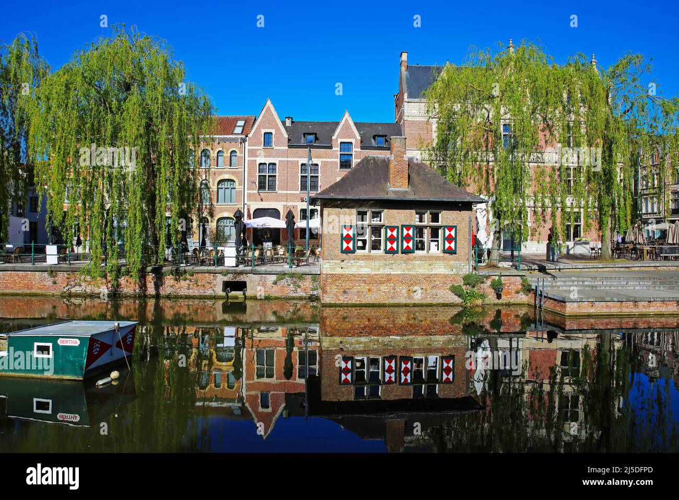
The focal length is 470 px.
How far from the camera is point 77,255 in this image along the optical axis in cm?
2320

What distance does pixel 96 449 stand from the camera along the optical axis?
5742 mm

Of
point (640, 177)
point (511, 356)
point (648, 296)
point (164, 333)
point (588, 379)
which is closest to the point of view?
point (588, 379)

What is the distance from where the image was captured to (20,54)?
57.9ft

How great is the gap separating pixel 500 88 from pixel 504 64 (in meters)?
1.00

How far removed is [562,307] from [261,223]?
45.8 ft

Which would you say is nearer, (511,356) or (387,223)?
(511,356)

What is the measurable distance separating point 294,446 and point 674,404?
5.91m

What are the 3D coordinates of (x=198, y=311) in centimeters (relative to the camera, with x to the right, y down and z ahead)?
(-459, 200, 1520)

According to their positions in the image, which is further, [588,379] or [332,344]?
[332,344]

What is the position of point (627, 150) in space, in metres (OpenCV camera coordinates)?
(11.41, -3.95, 18.55)

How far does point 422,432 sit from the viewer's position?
6.37 m

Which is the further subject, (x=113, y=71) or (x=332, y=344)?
(x=113, y=71)

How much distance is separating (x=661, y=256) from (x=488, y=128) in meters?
10.5

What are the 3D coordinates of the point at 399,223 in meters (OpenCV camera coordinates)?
(2.08, -0.90, 16.16)

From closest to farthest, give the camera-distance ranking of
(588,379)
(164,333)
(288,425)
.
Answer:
(288,425) → (588,379) → (164,333)

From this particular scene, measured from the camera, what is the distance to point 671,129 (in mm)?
18828

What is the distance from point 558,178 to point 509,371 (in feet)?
39.1

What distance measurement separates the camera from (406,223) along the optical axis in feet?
53.1

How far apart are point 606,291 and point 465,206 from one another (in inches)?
220

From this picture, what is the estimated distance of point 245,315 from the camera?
14625 millimetres

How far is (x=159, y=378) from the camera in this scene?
8422 mm
